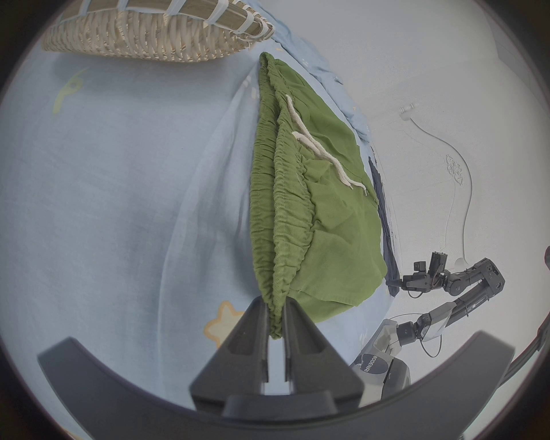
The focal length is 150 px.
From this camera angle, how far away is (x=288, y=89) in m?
0.164

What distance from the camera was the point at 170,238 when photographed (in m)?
0.074

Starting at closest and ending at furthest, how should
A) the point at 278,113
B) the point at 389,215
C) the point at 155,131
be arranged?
the point at 155,131 < the point at 278,113 < the point at 389,215

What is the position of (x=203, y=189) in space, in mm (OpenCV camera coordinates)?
(-48, -21, 94)

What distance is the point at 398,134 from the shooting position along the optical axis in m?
0.885

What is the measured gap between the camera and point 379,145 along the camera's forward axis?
1.011 metres

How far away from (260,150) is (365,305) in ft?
1.142

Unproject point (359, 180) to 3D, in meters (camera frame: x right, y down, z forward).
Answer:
(0.192, -0.091, 0.305)

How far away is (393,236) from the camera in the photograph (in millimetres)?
814

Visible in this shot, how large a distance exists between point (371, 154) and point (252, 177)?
111.3cm

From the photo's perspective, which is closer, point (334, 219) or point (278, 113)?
point (334, 219)

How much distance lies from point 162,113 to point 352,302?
0.252 metres

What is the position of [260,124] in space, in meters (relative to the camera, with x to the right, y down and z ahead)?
(-0.015, -0.096, 0.133)

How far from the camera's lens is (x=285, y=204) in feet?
0.315

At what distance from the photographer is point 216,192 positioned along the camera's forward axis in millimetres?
101

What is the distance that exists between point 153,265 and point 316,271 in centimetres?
10.3

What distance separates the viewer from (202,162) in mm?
97

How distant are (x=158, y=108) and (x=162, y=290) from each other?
0.124m

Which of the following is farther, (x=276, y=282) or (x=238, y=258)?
(x=238, y=258)

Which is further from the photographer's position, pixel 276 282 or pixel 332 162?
pixel 332 162

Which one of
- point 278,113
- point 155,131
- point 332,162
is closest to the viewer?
point 155,131

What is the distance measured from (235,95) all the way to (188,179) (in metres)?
0.117

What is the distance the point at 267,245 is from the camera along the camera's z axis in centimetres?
9.3
